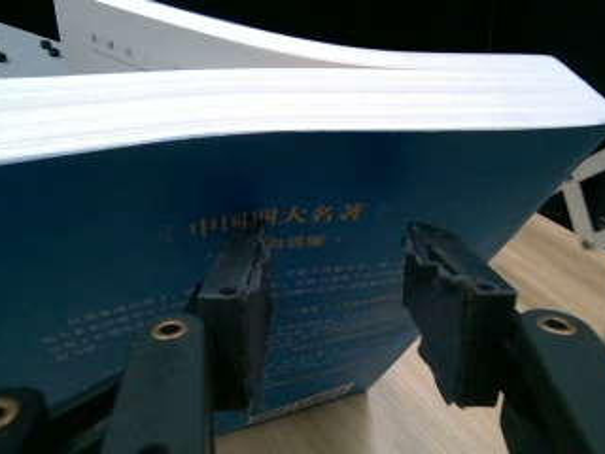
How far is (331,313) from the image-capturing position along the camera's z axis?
0.572 ft

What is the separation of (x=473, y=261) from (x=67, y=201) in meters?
0.089

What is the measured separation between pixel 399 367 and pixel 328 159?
243mm

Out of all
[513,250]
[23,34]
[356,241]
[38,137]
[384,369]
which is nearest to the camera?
[38,137]

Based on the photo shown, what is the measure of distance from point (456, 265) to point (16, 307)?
11.6cm

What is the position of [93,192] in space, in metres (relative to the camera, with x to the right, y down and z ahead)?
(-0.047, -0.008, 0.093)

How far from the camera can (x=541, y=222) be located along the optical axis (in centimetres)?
48.3

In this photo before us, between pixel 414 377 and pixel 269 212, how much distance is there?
24.5 centimetres

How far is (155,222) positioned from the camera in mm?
105

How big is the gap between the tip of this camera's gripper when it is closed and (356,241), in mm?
27

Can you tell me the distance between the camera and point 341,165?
110 mm

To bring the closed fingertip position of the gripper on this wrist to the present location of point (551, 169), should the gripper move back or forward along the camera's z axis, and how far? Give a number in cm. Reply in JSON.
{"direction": "forward", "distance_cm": 2.3}

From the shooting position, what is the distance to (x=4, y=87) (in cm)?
9.3

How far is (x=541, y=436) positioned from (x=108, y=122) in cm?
10.1

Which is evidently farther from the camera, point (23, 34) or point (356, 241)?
point (23, 34)

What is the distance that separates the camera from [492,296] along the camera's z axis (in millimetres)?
71

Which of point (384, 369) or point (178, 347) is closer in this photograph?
point (178, 347)

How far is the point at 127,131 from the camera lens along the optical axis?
89mm

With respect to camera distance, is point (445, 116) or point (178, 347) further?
point (445, 116)

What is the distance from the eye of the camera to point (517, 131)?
0.116 m

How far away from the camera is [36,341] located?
0.115 metres

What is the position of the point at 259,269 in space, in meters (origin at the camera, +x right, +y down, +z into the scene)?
(-0.009, 0.009, 0.083)

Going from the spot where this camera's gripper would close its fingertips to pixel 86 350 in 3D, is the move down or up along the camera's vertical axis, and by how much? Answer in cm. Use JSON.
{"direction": "down", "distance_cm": 3.6}

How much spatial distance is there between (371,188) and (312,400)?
0.191 metres

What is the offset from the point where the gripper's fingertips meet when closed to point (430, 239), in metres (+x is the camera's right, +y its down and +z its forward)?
(0.021, -0.004, -0.018)

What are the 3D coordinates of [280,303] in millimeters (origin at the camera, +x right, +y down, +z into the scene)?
(-8, 29, 155)

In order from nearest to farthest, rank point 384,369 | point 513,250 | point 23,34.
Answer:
point 23,34 → point 384,369 → point 513,250
